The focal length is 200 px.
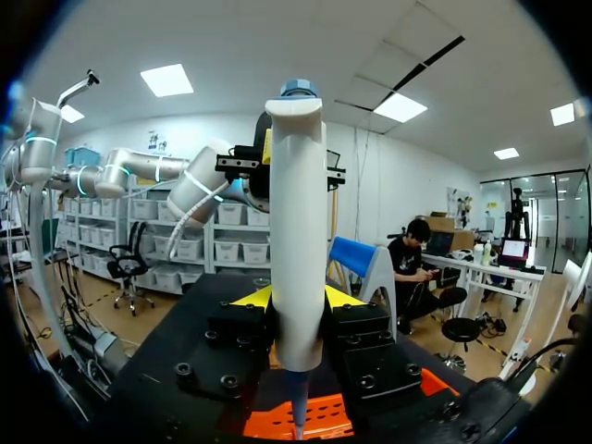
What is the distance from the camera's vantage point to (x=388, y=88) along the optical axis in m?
1.77

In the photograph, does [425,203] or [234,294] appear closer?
[234,294]

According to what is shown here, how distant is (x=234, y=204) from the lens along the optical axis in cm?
204.6

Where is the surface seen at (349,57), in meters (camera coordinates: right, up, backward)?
(0.479, 1.534, -1.392)

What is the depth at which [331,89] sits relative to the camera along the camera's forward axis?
1997 mm

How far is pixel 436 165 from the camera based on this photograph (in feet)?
11.03

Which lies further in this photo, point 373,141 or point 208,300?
point 373,141

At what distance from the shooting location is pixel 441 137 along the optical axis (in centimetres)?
266.3

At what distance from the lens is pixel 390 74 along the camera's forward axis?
4.963ft

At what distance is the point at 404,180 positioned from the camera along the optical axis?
314.4 centimetres

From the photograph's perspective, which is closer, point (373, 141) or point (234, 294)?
point (234, 294)

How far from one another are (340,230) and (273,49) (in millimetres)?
2484

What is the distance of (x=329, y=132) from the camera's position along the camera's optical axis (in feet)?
9.34

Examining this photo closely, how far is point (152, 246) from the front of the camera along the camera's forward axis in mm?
1868

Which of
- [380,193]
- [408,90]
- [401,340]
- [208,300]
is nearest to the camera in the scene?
[401,340]

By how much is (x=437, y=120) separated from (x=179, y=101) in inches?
151.00

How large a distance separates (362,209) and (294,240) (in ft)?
9.88

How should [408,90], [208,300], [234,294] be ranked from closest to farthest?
[208,300], [234,294], [408,90]

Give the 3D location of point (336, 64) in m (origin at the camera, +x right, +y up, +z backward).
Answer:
(0.370, 1.538, -1.521)

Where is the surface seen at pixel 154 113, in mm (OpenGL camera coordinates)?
(-2344, 1647, -2156)

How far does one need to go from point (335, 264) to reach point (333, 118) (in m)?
2.16

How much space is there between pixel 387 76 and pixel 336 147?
1430 millimetres

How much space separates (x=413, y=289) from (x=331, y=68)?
2282 millimetres
